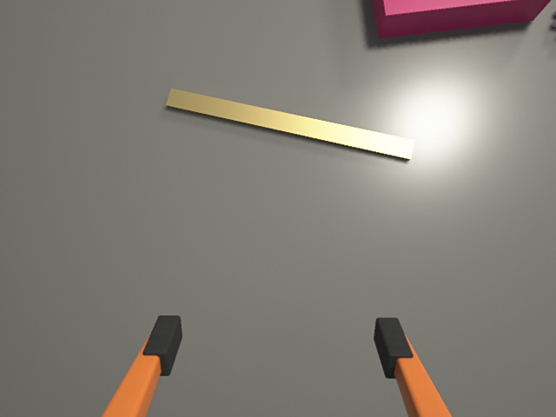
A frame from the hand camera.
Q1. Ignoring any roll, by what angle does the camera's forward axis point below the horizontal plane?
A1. 79 deg

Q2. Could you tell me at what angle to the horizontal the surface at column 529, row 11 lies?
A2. 90 deg

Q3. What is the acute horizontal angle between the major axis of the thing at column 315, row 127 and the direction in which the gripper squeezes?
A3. 14 deg

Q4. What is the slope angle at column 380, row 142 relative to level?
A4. 0 deg

